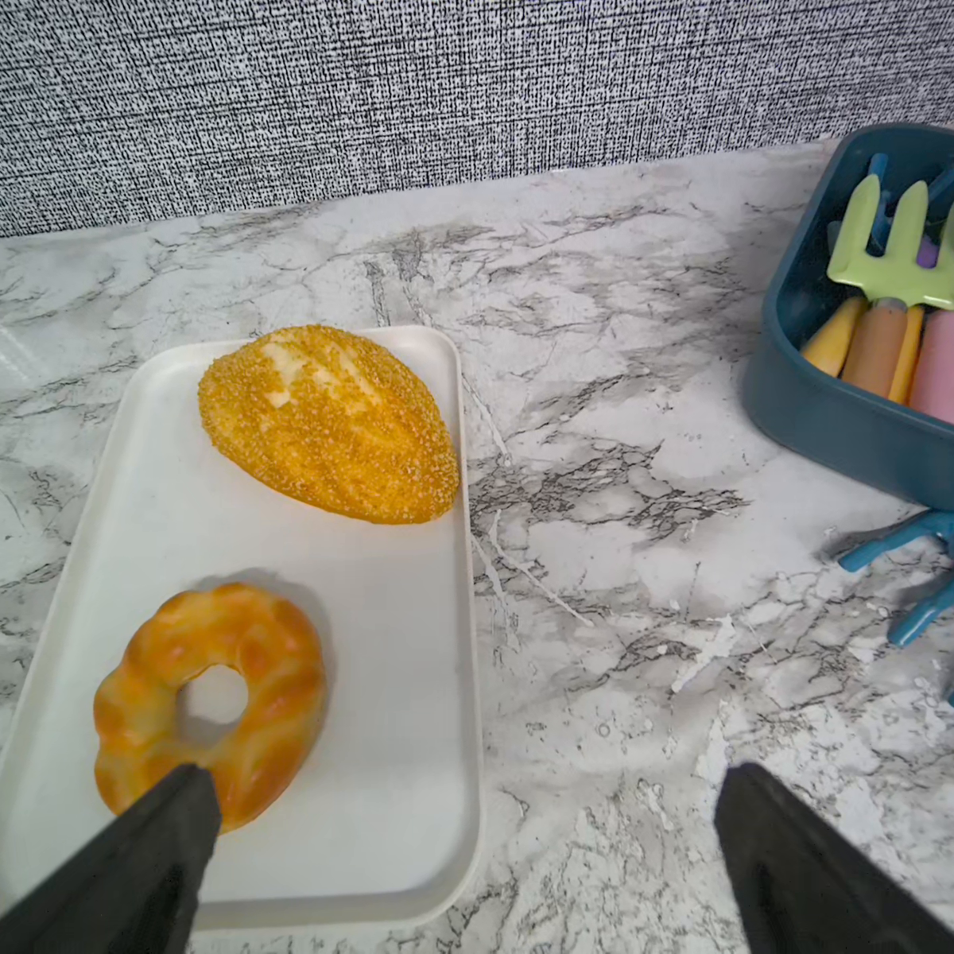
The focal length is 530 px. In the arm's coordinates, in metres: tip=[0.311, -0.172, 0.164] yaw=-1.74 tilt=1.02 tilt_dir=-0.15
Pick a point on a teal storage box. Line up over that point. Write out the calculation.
Teal storage box: pixel (855, 432)
Where the gripper would land: (467, 816)
Gap right in the picture: about 0.194 m
Gap up in the picture: about 0.153 m
Picture right, in the arm's axes = (cos(yaw), sin(yaw)) = (cos(-1.74), sin(-1.74)) = (-0.168, -0.986)
Picture up, in the arm's axes = (-sin(yaw), cos(yaw)) = (0.986, -0.168)
Move = gap right * picture right + gap up * picture up = 0.194 * (-0.168, -0.986) + 0.153 * (0.986, -0.168) = (0.118, -0.217) m
Target = tip + move = (0.311, -0.172) + (0.118, -0.217) = (0.429, -0.389) m
Length of the move = sqrt(0.118^2 + (-0.217)^2) = 0.247 m
Lined up to begin with (within 0.02 m)? 0.247 >= 0.02, so no
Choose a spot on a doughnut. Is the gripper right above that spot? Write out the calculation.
Doughnut: pixel (234, 627)
Where the gripper would land: (467, 816)
Gap right in the picture: about -0.107 m
Gap up in the picture: about 0.071 m
Picture right, in the arm's axes = (cos(yaw), sin(yaw)) = (cos(-1.74), sin(-1.74)) = (-0.168, -0.986)
Picture up, in the arm's axes = (-sin(yaw), cos(yaw)) = (0.986, -0.168)
Move = gap right * picture right + gap up * picture up = -0.107 * (-0.168, -0.986) + 0.071 * (0.986, -0.168) = (0.088, 0.094) m
Target = tip + move = (0.311, -0.172) + (0.088, 0.094) = (0.399, -0.078) m
Length of the move = sqrt(0.088^2 + 0.094^2) = 0.129 m
Lined up (within 0.02 m)? 0.129 >= 0.02, so no
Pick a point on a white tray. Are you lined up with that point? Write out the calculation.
White tray: pixel (362, 846)
Where the gripper would land: (467, 816)
Gap right in the picture: about -0.044 m
Gap up in the picture: about -0.011 m
Picture right, in the arm's axes = (cos(yaw), sin(yaw)) = (cos(-1.74), sin(-1.74)) = (-0.168, -0.986)
Picture up, in the arm's axes = (-sin(yaw), cos(yaw)) = (0.986, -0.168)
Move = gap right * picture right + gap up * picture up = -0.044 * (-0.168, -0.986) + (-0.011) * (0.986, -0.168) = (-0.003, 0.045) m
Target = tip + move = (0.311, -0.172) + (-0.003, 0.045) = (0.308, -0.127) m
Length of the move = sqrt((-0.003)^2 + 0.045^2) = 0.045 m
Lined up (within 0.02 m)? 0.045 >= 0.02, so no
